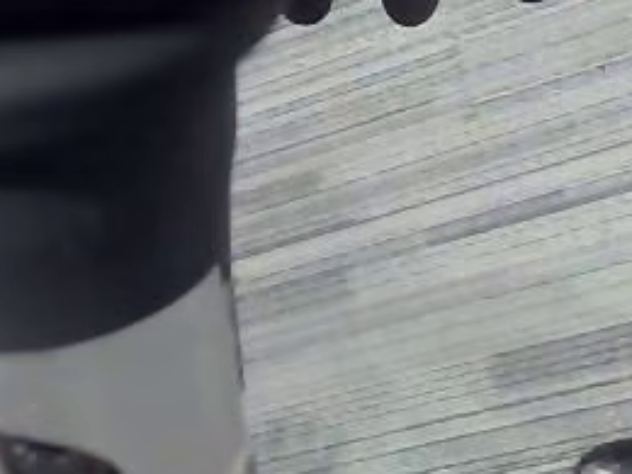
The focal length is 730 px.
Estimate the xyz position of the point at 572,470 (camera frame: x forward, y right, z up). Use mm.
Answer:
(576, 196, -178)

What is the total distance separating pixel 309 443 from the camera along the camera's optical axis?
2.076 feet

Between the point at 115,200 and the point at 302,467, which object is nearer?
the point at 115,200

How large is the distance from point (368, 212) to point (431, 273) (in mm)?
78

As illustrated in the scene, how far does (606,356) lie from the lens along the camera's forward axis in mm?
582

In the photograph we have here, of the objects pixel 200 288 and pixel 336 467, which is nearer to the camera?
pixel 200 288

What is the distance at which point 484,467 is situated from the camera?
1.945 feet

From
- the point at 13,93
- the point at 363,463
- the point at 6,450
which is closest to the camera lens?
the point at 13,93

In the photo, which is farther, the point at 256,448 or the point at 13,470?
the point at 256,448

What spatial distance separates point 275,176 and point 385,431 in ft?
0.808

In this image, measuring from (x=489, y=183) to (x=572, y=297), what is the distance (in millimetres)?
116

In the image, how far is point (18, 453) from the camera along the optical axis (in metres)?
0.071

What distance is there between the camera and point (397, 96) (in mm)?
667

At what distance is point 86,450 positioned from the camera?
0.235ft

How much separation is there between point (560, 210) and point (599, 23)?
168 mm

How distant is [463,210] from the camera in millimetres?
631

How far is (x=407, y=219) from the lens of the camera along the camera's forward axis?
25.34 inches

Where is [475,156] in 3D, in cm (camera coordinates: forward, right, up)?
(63.6, 13.7, 7.0)

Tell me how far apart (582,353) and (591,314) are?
32mm

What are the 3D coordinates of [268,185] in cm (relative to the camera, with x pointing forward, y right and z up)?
(68.6, -4.5, 4.8)

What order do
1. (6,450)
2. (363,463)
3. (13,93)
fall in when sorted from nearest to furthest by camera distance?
1. (13,93)
2. (6,450)
3. (363,463)

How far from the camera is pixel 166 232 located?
57 mm

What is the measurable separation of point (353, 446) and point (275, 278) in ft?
0.520
